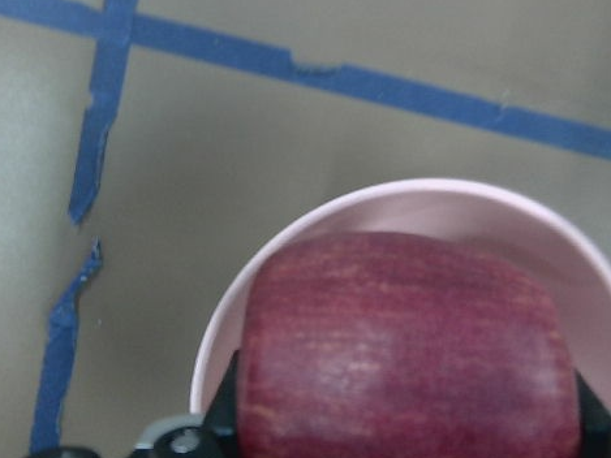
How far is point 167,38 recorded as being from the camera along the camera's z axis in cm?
20.0

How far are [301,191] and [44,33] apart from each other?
0.312 feet

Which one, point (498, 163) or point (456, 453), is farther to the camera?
point (498, 163)

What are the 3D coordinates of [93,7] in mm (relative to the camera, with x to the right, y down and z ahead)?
(-67, -70, 198)

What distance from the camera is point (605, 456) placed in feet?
0.339

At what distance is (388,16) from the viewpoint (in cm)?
19.9

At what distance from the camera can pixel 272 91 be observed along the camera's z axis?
0.202 metres

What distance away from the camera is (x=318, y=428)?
0.361 ft

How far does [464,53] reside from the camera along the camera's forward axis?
0.659ft

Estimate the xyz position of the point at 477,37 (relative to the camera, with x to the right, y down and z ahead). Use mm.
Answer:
(57, -64, 200)

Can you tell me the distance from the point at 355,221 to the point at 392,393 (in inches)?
3.72

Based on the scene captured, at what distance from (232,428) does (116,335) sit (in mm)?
110

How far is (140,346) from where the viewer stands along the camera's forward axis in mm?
215

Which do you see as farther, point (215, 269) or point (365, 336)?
point (215, 269)

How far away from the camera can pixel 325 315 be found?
0.120 meters

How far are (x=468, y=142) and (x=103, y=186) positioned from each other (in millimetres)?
123

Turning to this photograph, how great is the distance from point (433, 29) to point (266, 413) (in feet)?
0.464

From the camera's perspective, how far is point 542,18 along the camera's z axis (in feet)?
0.653

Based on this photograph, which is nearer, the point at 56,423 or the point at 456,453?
the point at 456,453

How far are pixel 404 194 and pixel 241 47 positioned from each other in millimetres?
71

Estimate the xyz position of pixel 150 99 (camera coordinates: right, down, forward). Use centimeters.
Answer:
(-5.0, -4.2, 20.3)
